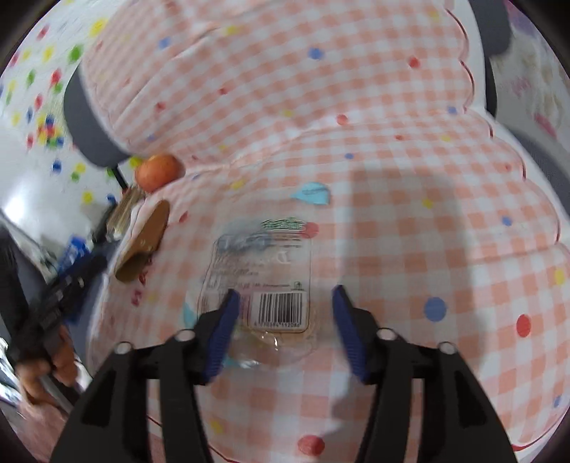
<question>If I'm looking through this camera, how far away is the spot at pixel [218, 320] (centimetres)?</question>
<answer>roughly 9.0 centimetres</answer>
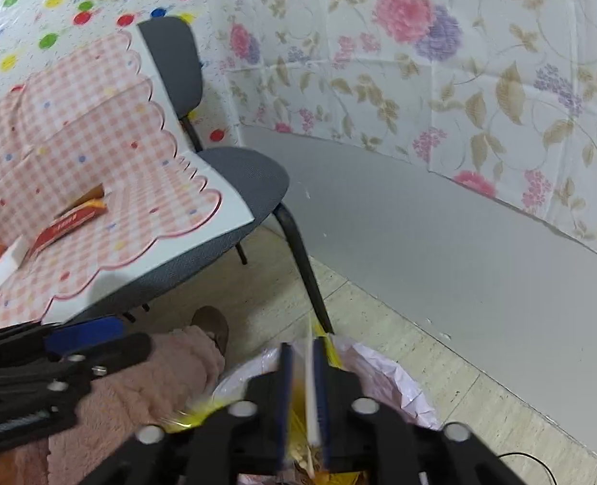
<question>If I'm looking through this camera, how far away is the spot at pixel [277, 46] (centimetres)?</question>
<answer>roughly 58.5 centimetres</answer>
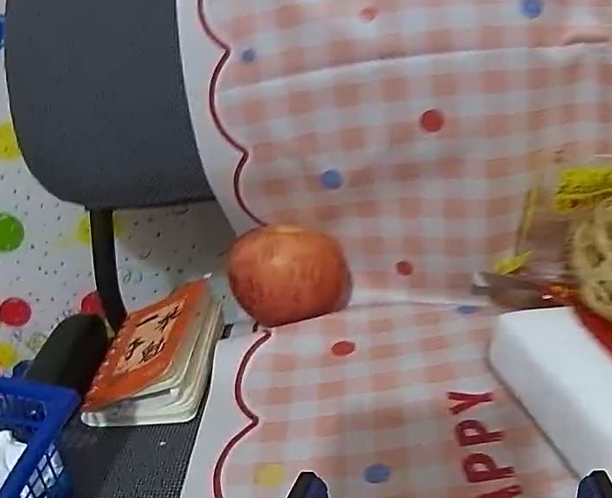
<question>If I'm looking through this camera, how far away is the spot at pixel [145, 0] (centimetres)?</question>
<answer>roughly 34.0 centimetres</answer>
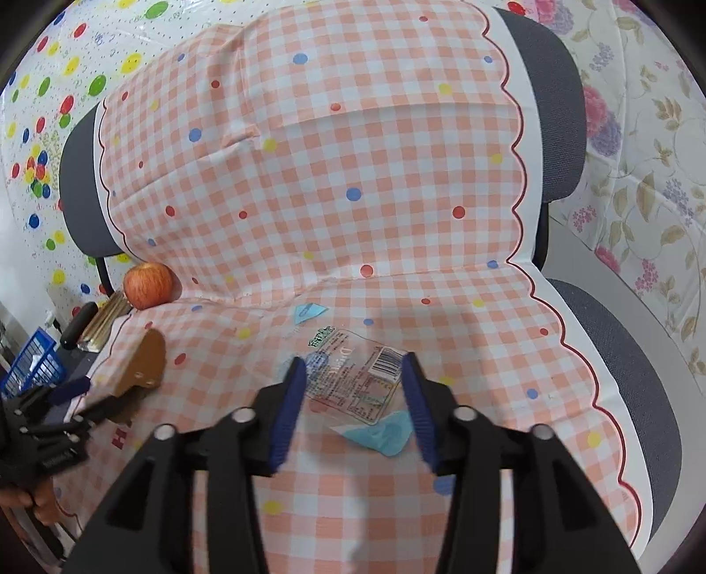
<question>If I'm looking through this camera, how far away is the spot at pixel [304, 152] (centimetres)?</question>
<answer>roughly 23.9 centimetres</answer>
